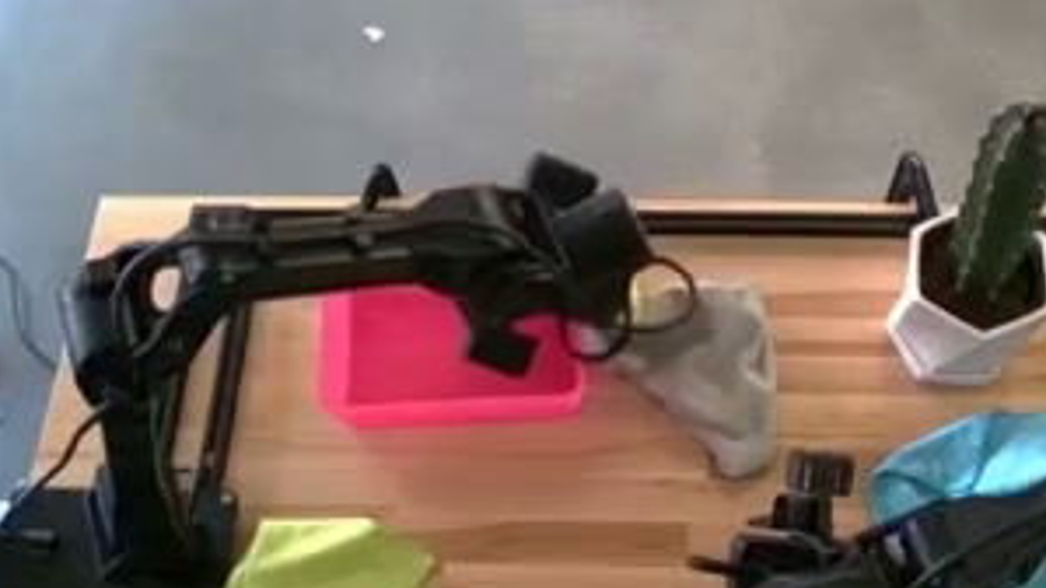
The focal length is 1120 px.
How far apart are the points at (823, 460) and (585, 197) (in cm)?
29.5
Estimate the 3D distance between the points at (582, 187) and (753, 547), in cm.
33.4
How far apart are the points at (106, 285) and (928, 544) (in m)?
0.56
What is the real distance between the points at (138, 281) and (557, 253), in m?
0.28
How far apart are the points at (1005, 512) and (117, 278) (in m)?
0.59
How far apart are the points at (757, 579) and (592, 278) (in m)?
0.26
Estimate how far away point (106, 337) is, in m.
0.70
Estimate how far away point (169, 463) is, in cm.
92.5
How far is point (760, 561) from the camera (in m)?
0.82
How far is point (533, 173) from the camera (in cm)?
93.2
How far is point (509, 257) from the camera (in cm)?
76.9
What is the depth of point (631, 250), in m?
0.83
